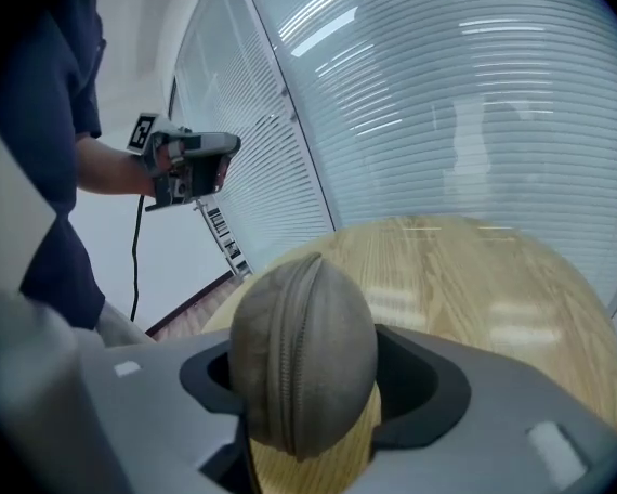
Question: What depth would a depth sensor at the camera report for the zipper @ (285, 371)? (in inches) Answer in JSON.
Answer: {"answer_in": 2.2}

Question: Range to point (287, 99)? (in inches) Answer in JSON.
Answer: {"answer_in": 17.7}

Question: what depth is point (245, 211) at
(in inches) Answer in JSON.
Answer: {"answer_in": 43.7}

